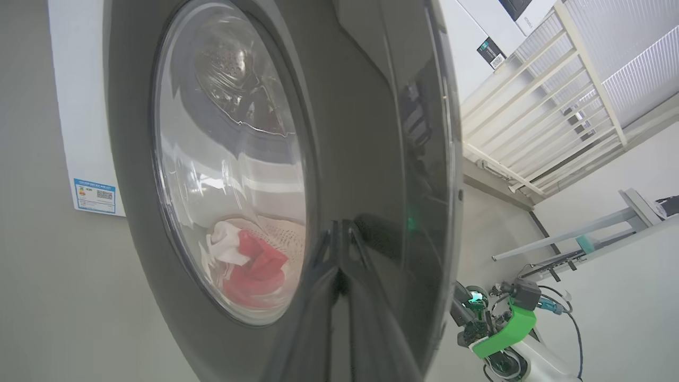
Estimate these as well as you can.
[INFO] the surface at column 116, row 346 camera depth: 51.6 cm
[INFO] the surface at column 109, row 327 depth value: 52.8 cm
[INFO] depth at the surface at column 77, row 291: 53.2 cm
[INFO] the surface at column 129, row 364 depth (from camera): 50.9 cm
[INFO] the surface at column 136, row 337 depth (from camera): 54.4 cm
[INFO] measured depth of the surface at column 148, row 359: 53.1 cm
[INFO] the surface at column 136, row 337 ↔ the surface at column 129, row 364 distance: 5.3 cm
[INFO] the surface at column 61, row 316 camera distance: 49.3 cm
